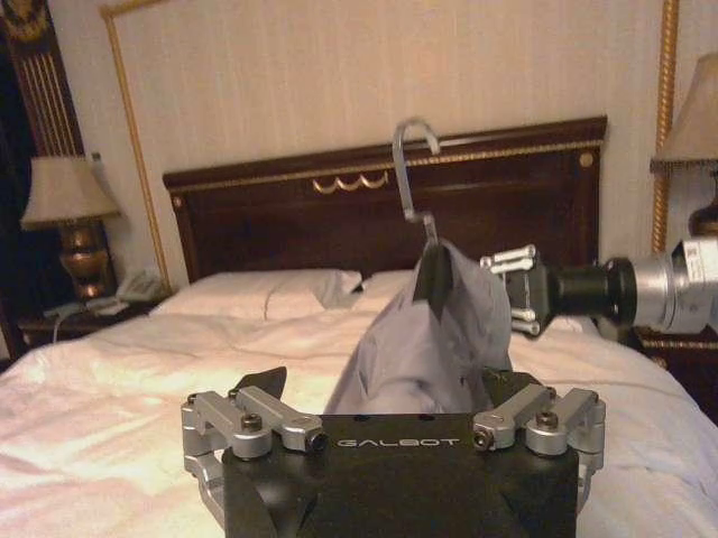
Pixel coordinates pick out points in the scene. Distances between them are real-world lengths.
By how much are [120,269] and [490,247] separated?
6.875 ft

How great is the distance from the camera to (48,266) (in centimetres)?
305.1

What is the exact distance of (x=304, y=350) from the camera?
1173 mm

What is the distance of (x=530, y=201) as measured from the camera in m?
1.694

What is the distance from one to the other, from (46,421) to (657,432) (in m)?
1.317

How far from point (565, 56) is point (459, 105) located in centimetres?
40.4

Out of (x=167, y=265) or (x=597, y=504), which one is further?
(x=167, y=265)

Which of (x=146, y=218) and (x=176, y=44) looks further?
(x=146, y=218)

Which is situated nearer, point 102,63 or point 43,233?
point 102,63

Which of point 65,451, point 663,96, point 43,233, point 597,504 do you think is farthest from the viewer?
point 43,233

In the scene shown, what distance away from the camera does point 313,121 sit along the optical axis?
1958mm

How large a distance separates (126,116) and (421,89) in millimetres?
1554

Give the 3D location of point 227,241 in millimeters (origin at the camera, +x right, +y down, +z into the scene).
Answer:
(-673, -167, 2220)

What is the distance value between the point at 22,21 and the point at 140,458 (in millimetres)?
2609

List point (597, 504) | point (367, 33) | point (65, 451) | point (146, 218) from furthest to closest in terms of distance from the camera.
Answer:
point (146, 218), point (367, 33), point (65, 451), point (597, 504)

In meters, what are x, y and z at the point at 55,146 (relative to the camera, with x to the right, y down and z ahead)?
(-1.730, -0.728, 2.477)

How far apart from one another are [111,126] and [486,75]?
192.0cm

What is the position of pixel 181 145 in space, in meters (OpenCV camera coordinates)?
(-0.908, -0.655, 2.219)

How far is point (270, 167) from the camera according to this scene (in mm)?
2012

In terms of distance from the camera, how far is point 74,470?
0.868 m

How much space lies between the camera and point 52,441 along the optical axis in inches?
38.59

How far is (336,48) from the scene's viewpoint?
1.846 m

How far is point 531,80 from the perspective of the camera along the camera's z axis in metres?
1.638
